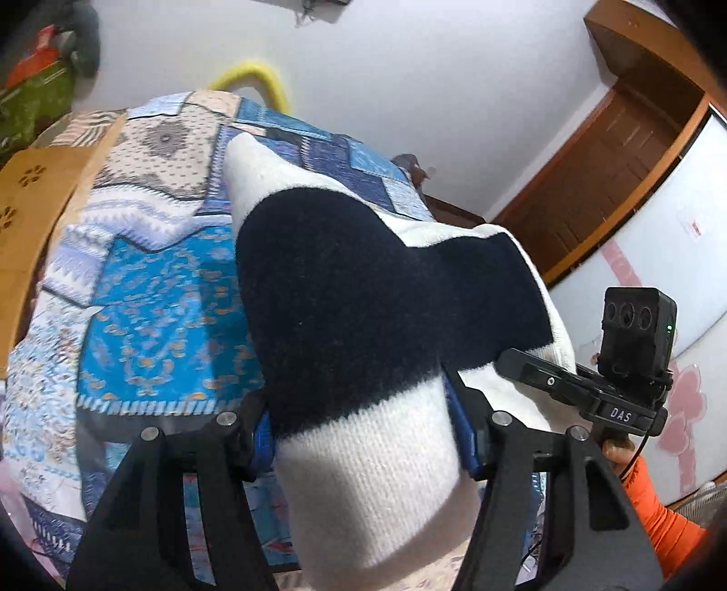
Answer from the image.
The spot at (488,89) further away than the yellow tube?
Yes
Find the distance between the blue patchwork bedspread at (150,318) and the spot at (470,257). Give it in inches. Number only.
11.9
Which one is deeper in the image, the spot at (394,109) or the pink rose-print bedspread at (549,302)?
No pink rose-print bedspread visible
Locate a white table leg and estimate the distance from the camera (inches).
Not in the image
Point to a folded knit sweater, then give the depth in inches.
(364,296), 4.0 in
